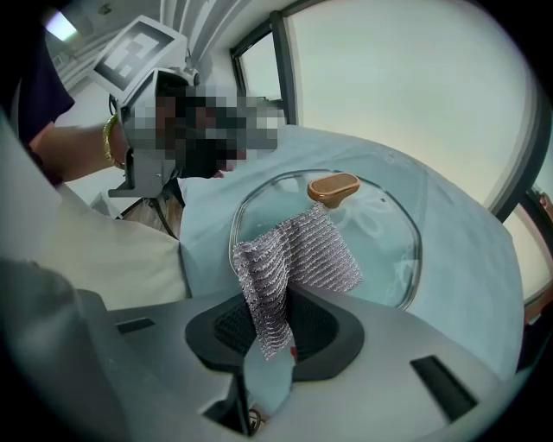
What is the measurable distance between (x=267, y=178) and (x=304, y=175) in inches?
3.54

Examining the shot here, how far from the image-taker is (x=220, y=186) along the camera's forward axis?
1.028 ft

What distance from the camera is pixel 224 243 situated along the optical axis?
0.642ft

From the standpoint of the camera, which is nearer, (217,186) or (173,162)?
(173,162)

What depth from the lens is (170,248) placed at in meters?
0.18

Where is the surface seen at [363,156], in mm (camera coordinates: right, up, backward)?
(290, 205, -357)

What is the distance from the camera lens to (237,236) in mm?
202

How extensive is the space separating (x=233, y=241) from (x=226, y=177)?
221 millimetres

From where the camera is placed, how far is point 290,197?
0.25 meters

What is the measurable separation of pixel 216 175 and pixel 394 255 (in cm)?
27.3

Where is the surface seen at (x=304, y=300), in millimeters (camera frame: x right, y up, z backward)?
(19, -54, -76)

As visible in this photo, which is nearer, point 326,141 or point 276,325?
point 276,325

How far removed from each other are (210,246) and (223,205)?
96 millimetres

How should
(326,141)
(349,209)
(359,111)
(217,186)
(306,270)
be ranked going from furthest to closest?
(359,111), (326,141), (217,186), (349,209), (306,270)

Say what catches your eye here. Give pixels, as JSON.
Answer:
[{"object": "silvery mesh cloth", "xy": [298, 255]}, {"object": "glass pot lid", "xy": [384, 229]}]

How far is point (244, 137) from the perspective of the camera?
0.10 metres

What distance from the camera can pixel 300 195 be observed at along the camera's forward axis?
251 millimetres

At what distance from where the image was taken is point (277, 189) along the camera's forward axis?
0.895 feet
